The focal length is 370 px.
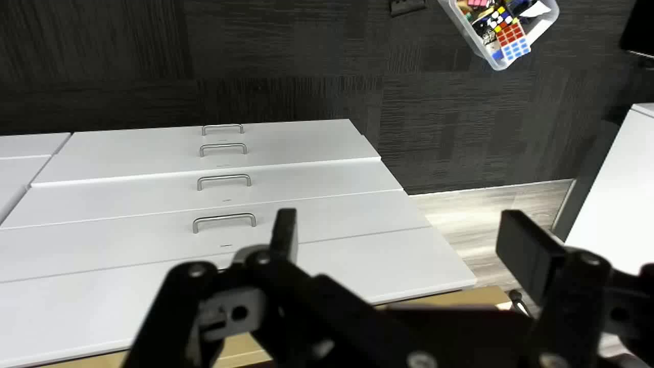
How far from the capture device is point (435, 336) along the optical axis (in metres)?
0.083

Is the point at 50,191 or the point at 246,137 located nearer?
the point at 50,191

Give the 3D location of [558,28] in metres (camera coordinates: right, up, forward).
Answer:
(0.822, 0.561, 1.349)

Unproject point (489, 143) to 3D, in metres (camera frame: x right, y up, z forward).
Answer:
(0.654, 0.170, 1.534)

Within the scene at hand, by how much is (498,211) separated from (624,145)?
0.550m

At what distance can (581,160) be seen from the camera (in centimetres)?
171.9

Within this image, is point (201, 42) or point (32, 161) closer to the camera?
point (32, 161)

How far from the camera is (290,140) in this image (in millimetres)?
1020

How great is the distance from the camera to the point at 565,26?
135.1cm

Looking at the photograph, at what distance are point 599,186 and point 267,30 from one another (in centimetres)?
153.6

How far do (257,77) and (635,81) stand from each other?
1.545m

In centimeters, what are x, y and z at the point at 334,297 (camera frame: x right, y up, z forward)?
(0.1, -2.7, 9.0)

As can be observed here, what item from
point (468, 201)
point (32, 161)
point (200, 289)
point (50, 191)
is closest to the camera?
point (200, 289)

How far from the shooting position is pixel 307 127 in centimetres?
111.7

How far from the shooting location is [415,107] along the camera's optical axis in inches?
53.74

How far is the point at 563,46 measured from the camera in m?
1.390

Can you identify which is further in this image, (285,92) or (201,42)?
(285,92)

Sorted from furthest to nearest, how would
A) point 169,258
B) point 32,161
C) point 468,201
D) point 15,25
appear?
point 468,201
point 15,25
point 32,161
point 169,258

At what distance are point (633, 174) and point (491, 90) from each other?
0.682m

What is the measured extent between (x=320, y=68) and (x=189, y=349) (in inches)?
46.94

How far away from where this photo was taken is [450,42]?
4.162 feet

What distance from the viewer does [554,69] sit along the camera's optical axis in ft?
4.700

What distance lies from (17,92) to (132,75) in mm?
298
